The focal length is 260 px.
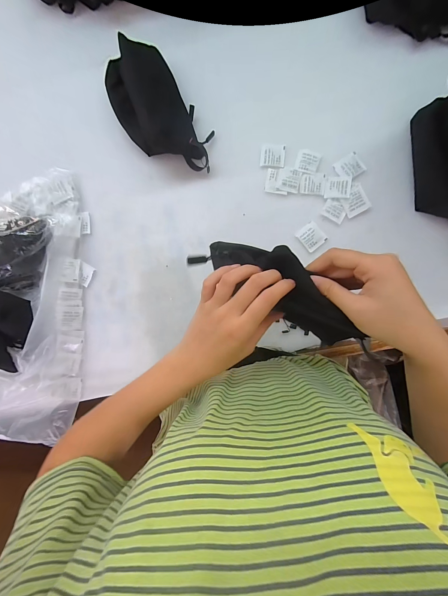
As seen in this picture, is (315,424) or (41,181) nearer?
(315,424)

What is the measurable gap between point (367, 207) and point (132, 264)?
0.414 m

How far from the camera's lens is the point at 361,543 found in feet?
0.486

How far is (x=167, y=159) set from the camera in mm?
459

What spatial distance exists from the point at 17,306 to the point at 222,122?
470 mm

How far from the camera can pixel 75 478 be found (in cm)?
26.1

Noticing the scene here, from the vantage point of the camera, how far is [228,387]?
0.303 meters

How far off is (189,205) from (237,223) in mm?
92

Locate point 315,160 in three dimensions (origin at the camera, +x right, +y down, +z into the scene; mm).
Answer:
(154, -233, 435)

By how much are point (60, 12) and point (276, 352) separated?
71.8 cm

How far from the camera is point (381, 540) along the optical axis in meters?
0.148

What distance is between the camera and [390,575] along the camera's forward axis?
5.37 inches

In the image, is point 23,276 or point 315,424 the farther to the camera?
point 23,276

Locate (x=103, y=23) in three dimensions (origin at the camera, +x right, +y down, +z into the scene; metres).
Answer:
(-0.221, -0.503, 0.469)

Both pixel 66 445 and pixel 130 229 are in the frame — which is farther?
pixel 130 229

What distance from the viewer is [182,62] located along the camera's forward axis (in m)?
0.450

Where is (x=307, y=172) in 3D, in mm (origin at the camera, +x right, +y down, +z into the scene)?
(142, -212, 435)

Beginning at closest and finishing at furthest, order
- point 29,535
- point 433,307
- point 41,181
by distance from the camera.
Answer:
point 29,535
point 433,307
point 41,181

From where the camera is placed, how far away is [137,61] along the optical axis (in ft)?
1.231

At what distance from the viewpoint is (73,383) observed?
0.457 m

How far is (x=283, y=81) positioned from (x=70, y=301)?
1.762ft

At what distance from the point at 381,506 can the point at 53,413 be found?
475 mm

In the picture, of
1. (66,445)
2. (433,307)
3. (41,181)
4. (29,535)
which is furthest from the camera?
(41,181)
